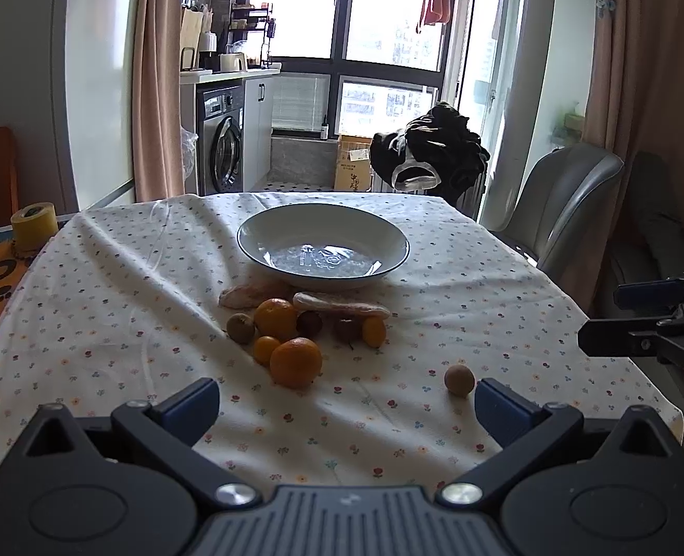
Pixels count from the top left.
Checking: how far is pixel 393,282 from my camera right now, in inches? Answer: 18.1
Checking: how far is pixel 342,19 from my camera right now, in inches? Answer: 95.7
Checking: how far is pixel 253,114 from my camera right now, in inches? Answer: 93.0
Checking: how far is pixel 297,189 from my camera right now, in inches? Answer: 113.4
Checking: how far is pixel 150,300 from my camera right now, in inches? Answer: 14.8
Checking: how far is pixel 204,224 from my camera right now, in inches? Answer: 21.7
